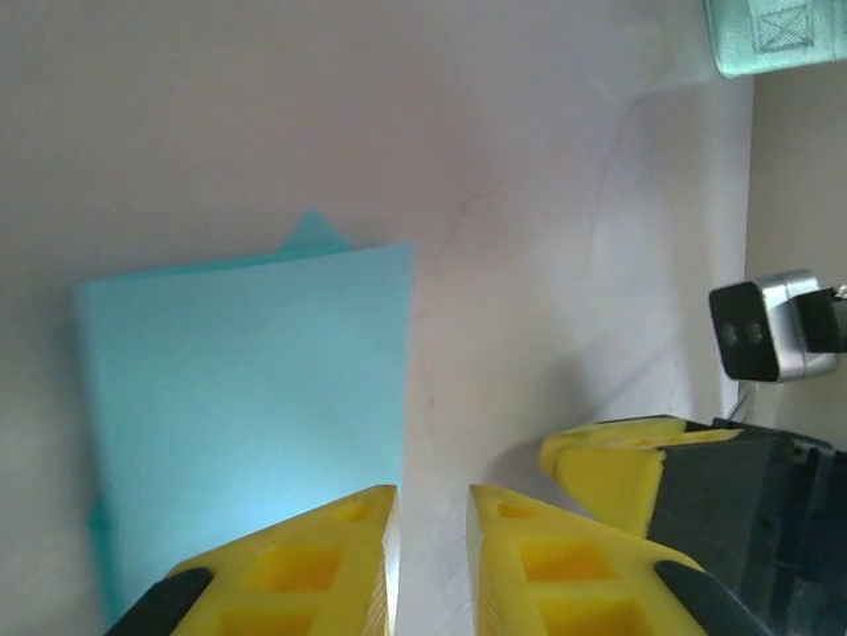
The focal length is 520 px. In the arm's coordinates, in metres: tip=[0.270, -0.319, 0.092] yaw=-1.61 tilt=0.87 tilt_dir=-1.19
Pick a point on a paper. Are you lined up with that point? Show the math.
Paper: at (245, 384)
Spot straight below the gripper: (233, 420)
Gap right in the picture ≈ 0.004 m
Gap up in the picture ≈ 0.009 m
Picture right, in the arm's axes = (cos(yaw), sin(yaw)) = (cos(-1.61), sin(-1.61)) = (-0.039, -0.999)
Picture up, in the arm's axes = (-sin(yaw), cos(yaw)) = (0.999, -0.039)
Move = gap right × picture right + gap up × picture up = 0.004 × (-0.039, -0.999) + 0.009 × (0.999, -0.039) = (0.009, -0.004) m
New position = tip + move = (0.270, -0.319) + (0.009, -0.004) = (0.279, -0.323) m
Distance to move = √(0.009² + (-0.004)²) = 0.010 m
Lined up (within 0.02 m)? 0.010 < 0.02, so yes
